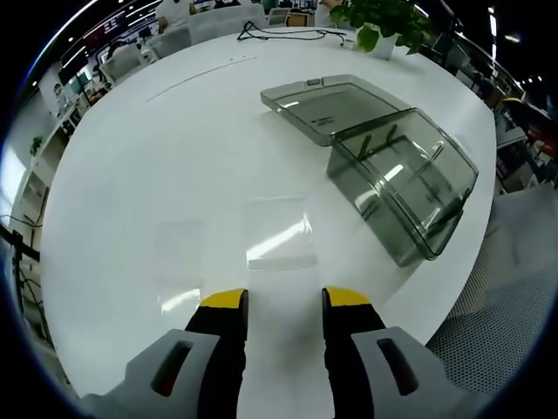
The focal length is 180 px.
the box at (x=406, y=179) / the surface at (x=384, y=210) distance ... 0.089 m
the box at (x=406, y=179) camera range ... 0.165 m
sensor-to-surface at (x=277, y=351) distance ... 0.101 m
